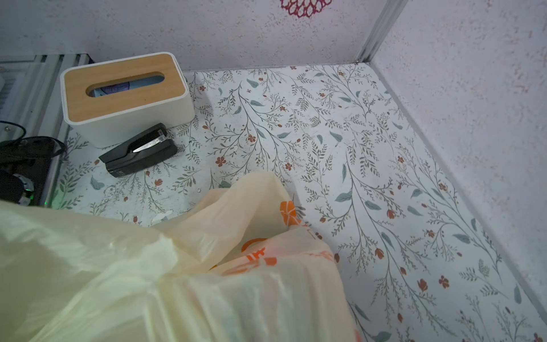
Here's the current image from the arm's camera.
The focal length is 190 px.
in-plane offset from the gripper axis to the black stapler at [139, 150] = 0.215 m to the left, 0.028 m down
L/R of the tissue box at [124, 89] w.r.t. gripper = left
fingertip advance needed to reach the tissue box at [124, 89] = 0.289 m
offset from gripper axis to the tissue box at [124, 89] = 0.257 m to the left, 0.053 m up
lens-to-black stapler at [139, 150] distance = 0.308 m
